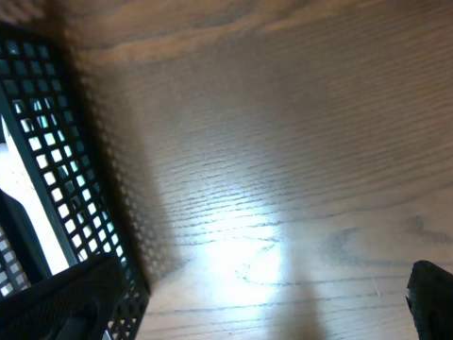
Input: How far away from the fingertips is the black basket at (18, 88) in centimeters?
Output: 19.8
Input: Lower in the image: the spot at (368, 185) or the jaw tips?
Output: the jaw tips
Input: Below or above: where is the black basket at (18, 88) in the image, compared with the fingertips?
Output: above
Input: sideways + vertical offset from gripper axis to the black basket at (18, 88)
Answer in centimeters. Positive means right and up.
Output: (-15.3, 3.8)
